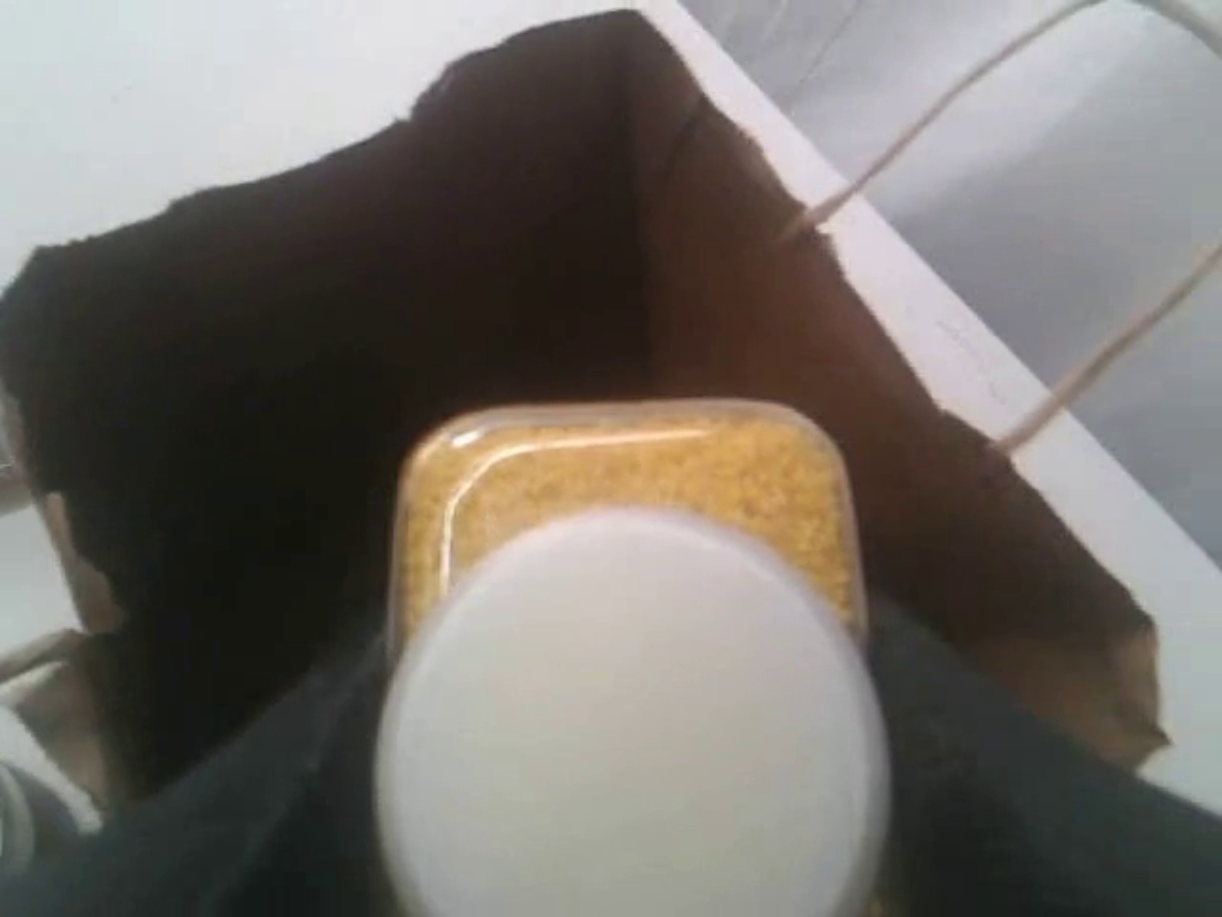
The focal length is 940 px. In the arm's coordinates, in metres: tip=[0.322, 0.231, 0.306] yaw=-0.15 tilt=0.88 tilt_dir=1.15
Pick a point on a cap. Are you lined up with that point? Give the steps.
Cap: pixel (631, 717)
Going straight down, the gripper lands at: (620, 682)
Offset right in the picture ~ -0.015 m
Offset up in the picture ~ -0.012 m
Picture right, in the arm's axes = (cos(yaw), sin(yaw)) = (cos(-0.15), sin(-0.15)) = (0.989, -0.149)
Picture up, in the arm's axes = (-sin(yaw), cos(yaw)) = (0.149, 0.989)
Move = offset right * picture right + offset up * picture up = -0.015 * (0.989, -0.149) + (-0.012) * (0.149, 0.989) = (-0.017, -0.010) m
New position = tip + move = (0.322, 0.231) + (-0.017, -0.010) = (0.305, 0.221) m
Distance to move = sqrt((-0.017)**2 + (-0.010)**2) = 0.01972 m
Lined up (within 0.02 m)? 0.01972 < 0.02, so yes
